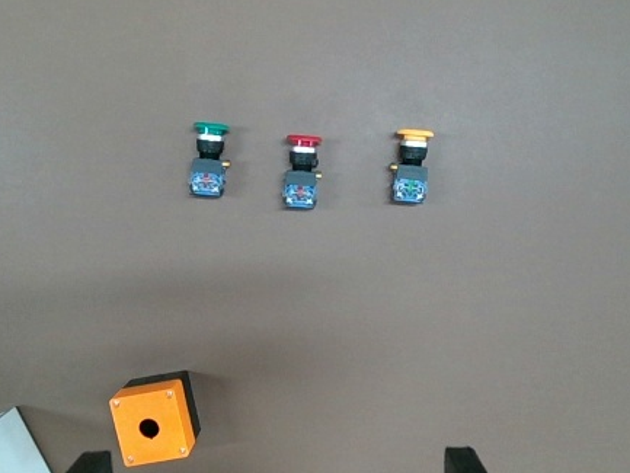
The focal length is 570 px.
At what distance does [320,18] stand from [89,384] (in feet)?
1.612

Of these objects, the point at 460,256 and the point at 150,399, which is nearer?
the point at 150,399

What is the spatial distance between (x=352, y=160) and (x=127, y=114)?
25.4 centimetres

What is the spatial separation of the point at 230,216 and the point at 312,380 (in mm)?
211

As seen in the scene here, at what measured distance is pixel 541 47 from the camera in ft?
1.994

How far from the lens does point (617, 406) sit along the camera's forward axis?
2.122ft

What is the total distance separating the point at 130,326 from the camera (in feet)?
2.121

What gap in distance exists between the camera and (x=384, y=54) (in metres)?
0.612

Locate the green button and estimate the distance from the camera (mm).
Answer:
[208, 159], 609 mm

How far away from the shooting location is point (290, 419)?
655 mm

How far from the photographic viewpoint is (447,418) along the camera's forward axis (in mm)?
652

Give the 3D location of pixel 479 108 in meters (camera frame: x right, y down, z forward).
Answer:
(0.179, -0.139, 0.616)

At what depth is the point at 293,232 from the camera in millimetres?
633

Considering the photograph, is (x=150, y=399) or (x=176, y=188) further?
(x=176, y=188)

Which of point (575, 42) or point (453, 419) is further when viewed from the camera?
point (453, 419)

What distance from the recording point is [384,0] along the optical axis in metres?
0.606

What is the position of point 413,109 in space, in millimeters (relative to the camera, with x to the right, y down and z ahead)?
(108, -138, 617)

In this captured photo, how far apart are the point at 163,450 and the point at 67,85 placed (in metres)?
0.411
